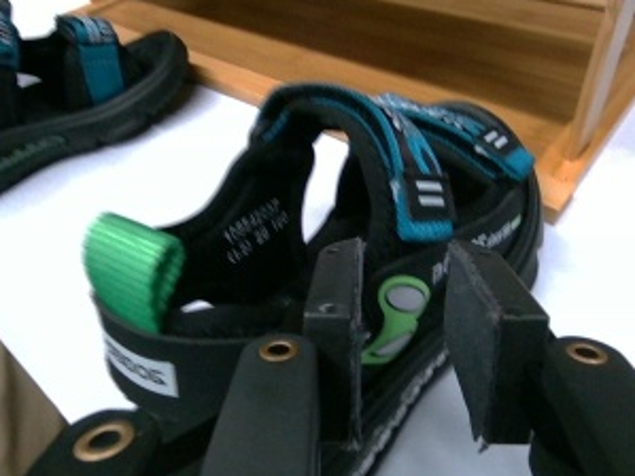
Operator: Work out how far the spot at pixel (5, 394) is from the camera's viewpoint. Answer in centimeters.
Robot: 35 cm.
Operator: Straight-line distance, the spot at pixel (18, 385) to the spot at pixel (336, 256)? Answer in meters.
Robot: 0.36 m.
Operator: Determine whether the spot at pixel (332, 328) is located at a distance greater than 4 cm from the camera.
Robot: Yes.
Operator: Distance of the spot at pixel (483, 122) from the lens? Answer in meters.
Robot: 0.16 m.
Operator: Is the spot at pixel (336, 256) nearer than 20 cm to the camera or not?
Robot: Yes.
